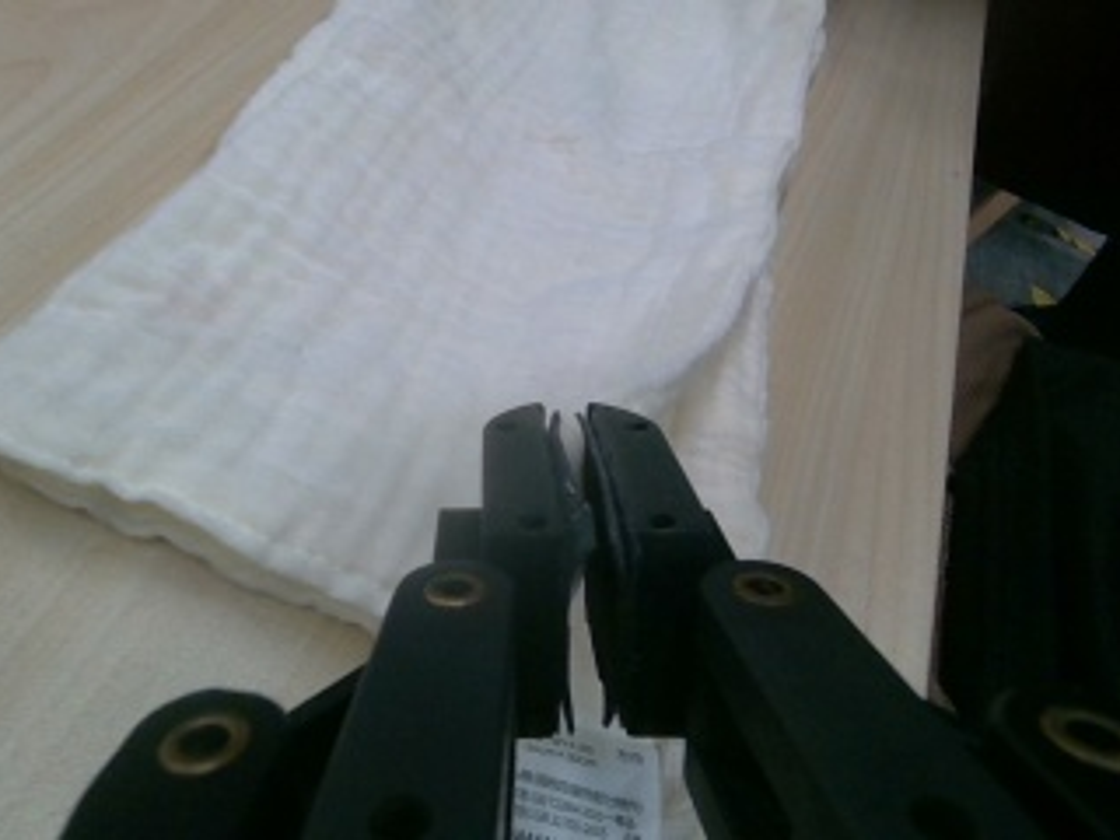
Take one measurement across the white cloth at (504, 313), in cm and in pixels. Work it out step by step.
Real span ≈ 16.4 cm
Edges: (36, 313), (768, 313)
Apparent span = 768 − 36 = 732 px
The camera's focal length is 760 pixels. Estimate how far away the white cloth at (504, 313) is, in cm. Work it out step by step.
Distance = focal length × real span ÷ apparent span = 760 × 16.4 ÷ 732 = 17.0 cm
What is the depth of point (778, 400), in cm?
17.8
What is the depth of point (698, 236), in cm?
20.0
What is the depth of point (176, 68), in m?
0.191
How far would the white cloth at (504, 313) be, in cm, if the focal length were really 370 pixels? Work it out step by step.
Distance = focal length × real span ÷ apparent span = 370 × 16.4 ÷ 732 = 8.3 cm
